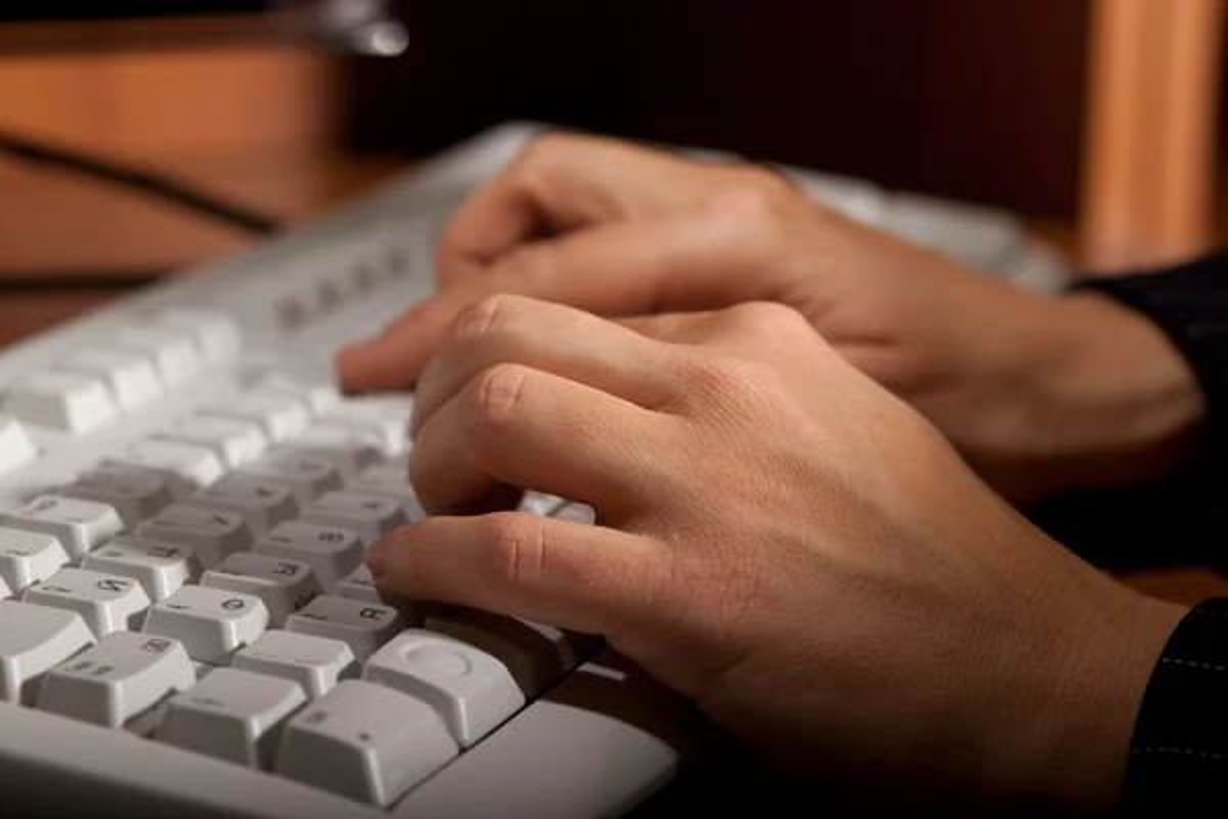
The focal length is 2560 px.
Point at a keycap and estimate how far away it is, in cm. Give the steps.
Position in the image: (365, 744)
Opposite edges: (281, 746), (453, 742)
Apparent size = √((453 - 281)² + (746 - 742)²) = 172 px
Real size ≈ 2.1 cm
Depth = focal length × real size / apparent size = 2560 × 2.1 / 172 = 31.3 cm
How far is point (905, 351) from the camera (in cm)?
42.2
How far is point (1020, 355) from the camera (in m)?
0.432
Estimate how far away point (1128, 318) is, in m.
0.457
